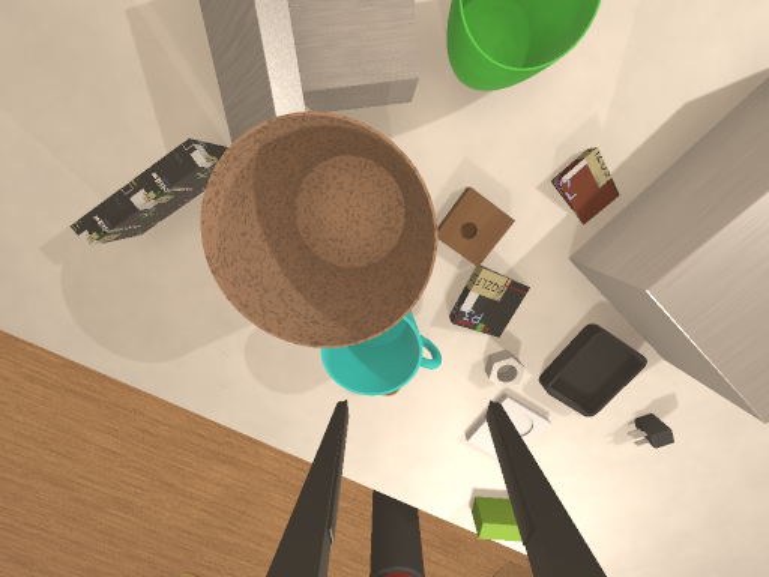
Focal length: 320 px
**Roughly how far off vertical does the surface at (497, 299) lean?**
About 73 deg

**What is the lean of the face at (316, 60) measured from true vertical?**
About 90 deg

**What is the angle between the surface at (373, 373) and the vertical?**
About 3 deg

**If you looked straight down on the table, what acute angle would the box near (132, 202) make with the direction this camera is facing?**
About 59 deg

